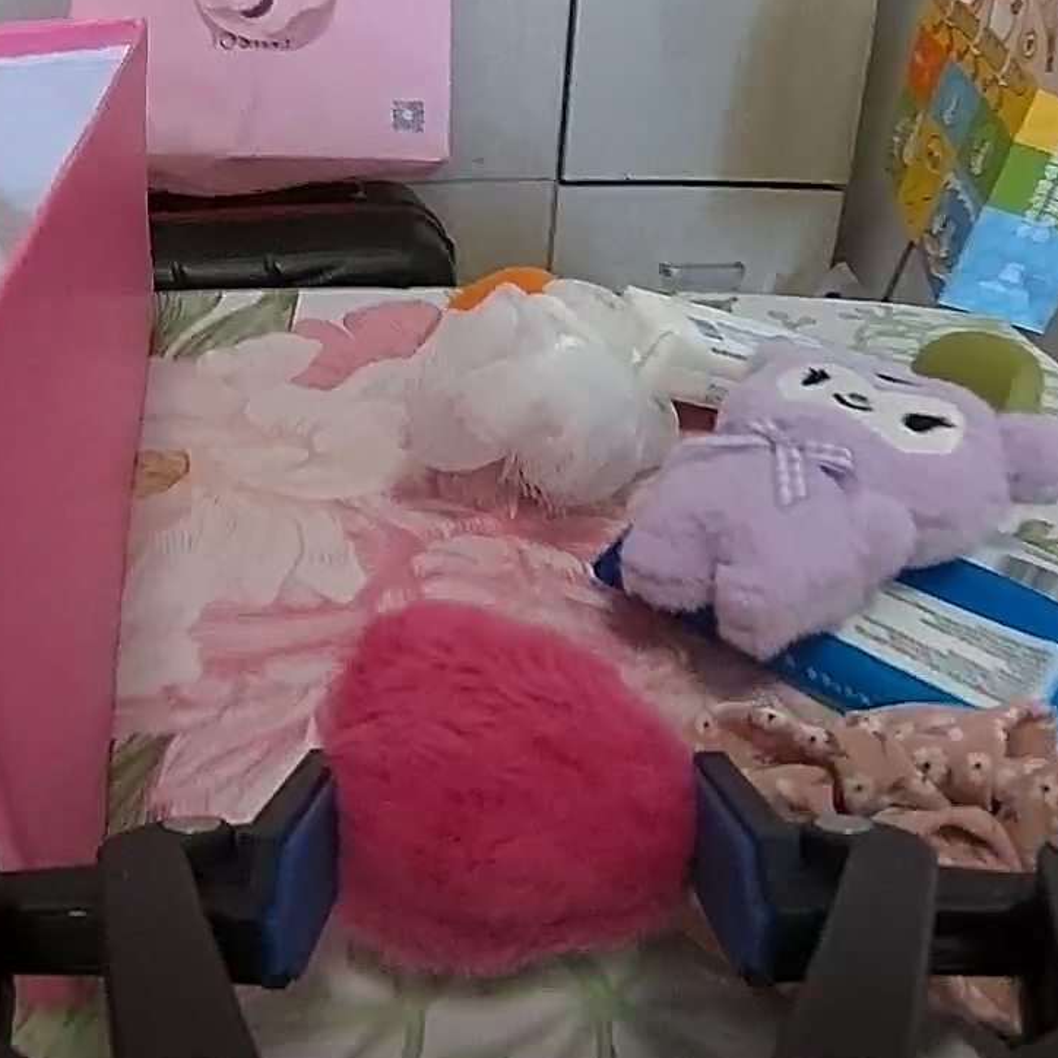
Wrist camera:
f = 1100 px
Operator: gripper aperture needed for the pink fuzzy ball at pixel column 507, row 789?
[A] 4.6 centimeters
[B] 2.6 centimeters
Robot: A
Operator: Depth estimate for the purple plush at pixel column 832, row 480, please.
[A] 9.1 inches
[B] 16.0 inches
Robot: A
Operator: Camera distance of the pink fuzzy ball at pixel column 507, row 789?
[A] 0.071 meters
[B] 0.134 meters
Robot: B
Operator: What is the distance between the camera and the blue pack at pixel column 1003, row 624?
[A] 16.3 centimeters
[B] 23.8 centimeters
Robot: B
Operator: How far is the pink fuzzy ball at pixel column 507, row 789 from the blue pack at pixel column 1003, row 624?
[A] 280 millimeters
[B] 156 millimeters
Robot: B
